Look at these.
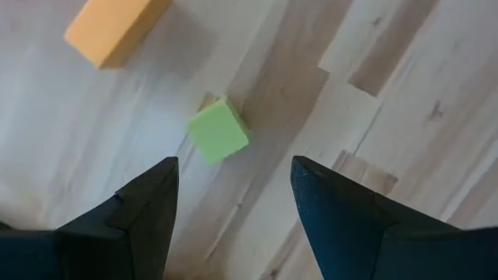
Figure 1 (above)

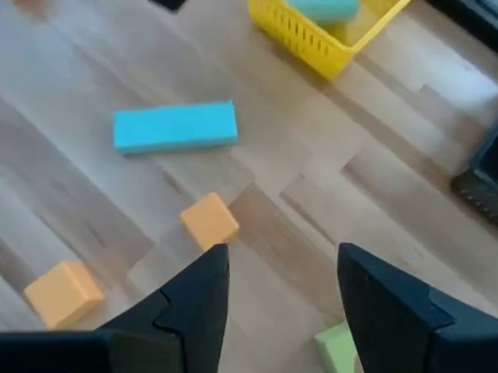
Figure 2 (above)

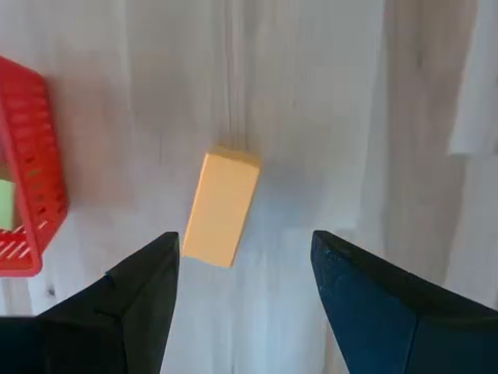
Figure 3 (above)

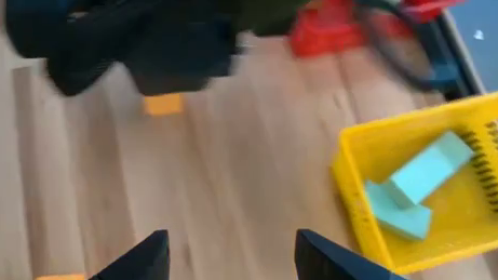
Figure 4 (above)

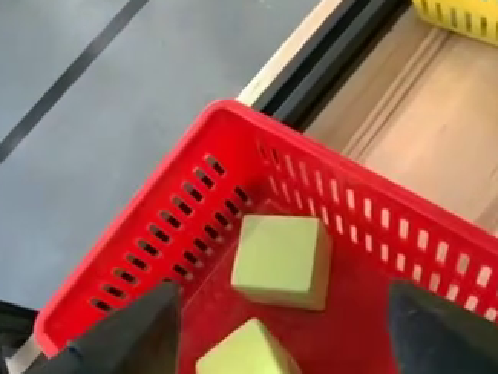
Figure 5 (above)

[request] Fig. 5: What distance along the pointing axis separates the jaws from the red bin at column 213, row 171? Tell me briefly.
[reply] 99 mm or so.
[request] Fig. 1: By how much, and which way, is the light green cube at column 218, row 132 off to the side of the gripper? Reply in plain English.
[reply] 7 mm left to line up with the light green cube at column 218, row 132.
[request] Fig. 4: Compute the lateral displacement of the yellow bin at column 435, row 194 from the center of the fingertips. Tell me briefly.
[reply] 199 mm right, approximately.
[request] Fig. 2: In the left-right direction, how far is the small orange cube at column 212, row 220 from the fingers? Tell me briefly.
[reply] 39 mm left, more or less.
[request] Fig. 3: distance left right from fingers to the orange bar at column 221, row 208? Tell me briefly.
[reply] Close to 9 mm left.
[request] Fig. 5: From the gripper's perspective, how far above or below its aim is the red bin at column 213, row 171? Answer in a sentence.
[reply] Nudge it 6 mm up.
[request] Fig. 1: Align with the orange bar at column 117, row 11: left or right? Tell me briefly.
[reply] Left!
